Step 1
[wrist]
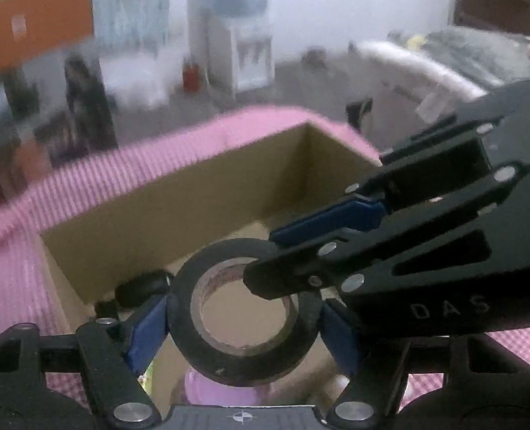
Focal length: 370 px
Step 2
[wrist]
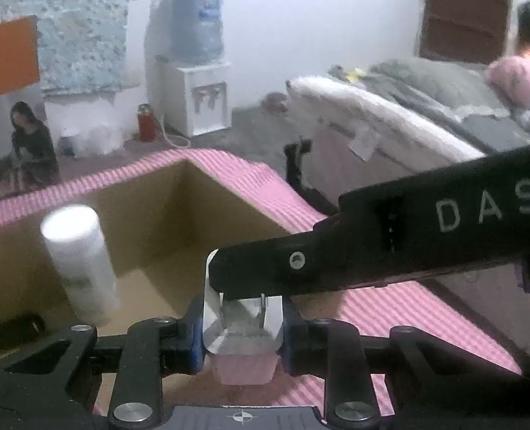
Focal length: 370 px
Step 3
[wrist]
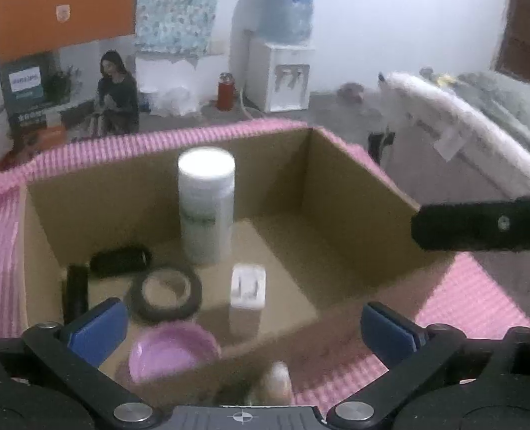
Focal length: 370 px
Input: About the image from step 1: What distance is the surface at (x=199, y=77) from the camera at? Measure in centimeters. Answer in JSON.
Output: {"estimate_cm": 169.5}
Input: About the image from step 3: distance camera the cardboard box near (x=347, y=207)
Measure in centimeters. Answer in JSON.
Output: {"estimate_cm": 37.5}
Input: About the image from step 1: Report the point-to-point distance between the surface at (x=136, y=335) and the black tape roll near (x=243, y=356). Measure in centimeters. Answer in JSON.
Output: {"estimate_cm": 4.2}
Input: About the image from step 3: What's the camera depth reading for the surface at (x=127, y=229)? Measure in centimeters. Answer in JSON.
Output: {"estimate_cm": 35.2}
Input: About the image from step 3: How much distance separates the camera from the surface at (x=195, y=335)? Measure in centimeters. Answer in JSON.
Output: {"estimate_cm": 28.0}
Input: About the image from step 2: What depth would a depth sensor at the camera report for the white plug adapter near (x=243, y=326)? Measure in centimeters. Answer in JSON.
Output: {"estimate_cm": 11.1}
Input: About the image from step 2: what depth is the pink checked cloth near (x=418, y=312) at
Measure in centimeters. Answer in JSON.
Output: {"estimate_cm": 35.0}
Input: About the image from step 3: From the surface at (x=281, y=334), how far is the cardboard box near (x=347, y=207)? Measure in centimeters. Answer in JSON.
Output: {"estimate_cm": 21.2}
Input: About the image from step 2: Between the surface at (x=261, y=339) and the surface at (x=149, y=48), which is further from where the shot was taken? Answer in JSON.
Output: {"estimate": "surface at (x=149, y=48)"}
